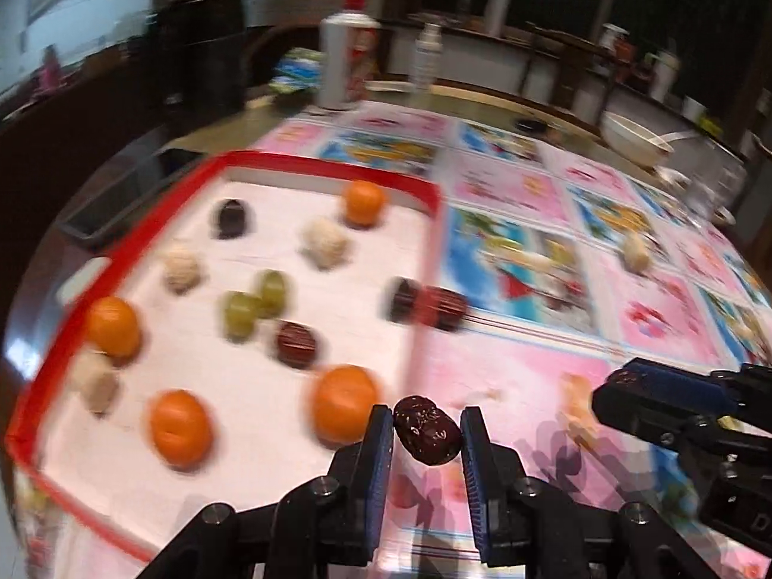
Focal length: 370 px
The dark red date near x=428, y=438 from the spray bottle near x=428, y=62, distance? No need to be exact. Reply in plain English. Best guess: 74 centimeters.
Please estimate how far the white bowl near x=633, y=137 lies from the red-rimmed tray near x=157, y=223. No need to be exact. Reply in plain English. About 84 centimeters.
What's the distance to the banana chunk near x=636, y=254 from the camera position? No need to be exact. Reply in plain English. Estimated at 31 centimeters.
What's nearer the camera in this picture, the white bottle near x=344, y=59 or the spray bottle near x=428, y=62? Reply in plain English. The white bottle is closer.
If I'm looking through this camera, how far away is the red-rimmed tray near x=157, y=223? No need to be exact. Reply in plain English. I'd estimate 21 centimeters.
